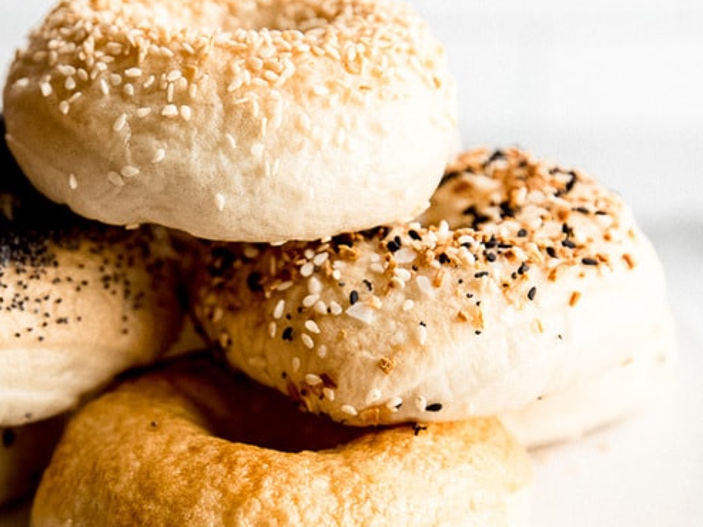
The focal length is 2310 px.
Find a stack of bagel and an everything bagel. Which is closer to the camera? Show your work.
Stack of bagel: pixel (174, 325), depth ≈ 53.9 cm
Everything bagel: pixel (455, 305), depth ≈ 48.8 cm
Compare the depths: 48.8 < 53.9
Answer: everything bagel
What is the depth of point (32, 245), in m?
0.53
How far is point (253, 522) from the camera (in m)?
0.46
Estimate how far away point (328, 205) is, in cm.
49.3
